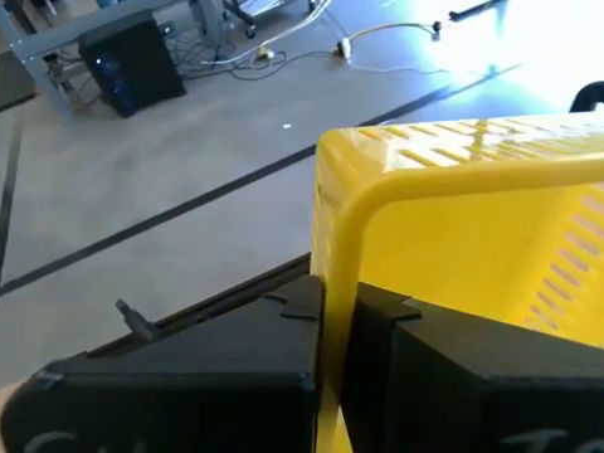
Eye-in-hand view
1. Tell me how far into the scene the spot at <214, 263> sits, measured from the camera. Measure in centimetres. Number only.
157.6
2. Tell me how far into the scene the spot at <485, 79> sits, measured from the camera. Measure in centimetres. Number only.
213.8
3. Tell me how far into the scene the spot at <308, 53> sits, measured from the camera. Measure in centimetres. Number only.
268.7
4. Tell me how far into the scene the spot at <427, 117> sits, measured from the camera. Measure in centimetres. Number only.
201.5
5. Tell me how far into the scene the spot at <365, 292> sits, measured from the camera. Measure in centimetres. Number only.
8.6
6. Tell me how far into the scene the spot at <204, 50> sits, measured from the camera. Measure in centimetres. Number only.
278.4
